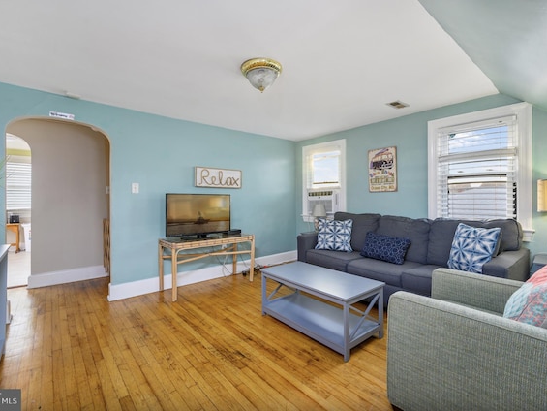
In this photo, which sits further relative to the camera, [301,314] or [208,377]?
[301,314]

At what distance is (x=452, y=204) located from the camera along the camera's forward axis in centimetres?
331

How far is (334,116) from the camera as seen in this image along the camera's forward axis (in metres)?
3.68

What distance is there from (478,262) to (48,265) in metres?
5.14

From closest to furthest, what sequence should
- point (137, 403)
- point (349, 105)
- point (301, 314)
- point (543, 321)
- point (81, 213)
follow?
point (543, 321) < point (137, 403) < point (301, 314) < point (349, 105) < point (81, 213)

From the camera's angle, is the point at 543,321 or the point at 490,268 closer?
the point at 543,321

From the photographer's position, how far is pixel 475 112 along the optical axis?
3.05 meters

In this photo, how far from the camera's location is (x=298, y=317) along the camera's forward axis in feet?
7.89

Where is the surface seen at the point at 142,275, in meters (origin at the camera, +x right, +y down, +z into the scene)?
(-1.70, 0.91, 3.33)

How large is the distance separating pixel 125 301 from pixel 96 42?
264cm

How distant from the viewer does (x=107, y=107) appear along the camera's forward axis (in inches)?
120

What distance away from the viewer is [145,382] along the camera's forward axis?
169 cm

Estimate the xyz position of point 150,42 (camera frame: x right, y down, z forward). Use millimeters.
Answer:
(-888, -1172, 1858)

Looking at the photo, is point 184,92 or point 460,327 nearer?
point 460,327

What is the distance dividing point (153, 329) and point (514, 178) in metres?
3.96

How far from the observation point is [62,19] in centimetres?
161

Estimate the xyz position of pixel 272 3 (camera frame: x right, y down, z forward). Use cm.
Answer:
(-1, -116, 151)

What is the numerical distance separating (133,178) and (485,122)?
13.7 feet

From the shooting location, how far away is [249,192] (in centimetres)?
444

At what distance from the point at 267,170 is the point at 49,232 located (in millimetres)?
3411

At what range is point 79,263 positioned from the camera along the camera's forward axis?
3.85 metres

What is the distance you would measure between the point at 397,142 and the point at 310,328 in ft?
9.25

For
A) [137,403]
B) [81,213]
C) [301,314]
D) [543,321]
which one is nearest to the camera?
[543,321]
